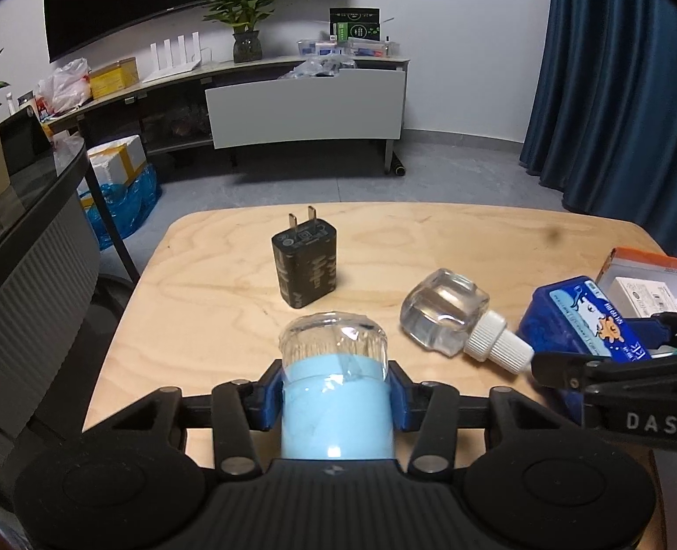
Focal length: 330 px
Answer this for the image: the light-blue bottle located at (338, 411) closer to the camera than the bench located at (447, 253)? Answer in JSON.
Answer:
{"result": true}
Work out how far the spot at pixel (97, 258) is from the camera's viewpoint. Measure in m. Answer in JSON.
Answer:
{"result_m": 0.445}
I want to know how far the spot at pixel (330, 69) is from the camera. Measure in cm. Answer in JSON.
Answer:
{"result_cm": 91.1}
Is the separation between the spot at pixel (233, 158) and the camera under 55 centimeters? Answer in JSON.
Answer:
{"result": false}
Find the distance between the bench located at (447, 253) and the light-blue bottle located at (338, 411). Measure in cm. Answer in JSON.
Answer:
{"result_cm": 18.3}
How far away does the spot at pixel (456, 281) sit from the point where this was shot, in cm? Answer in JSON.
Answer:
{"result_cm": 18.7}
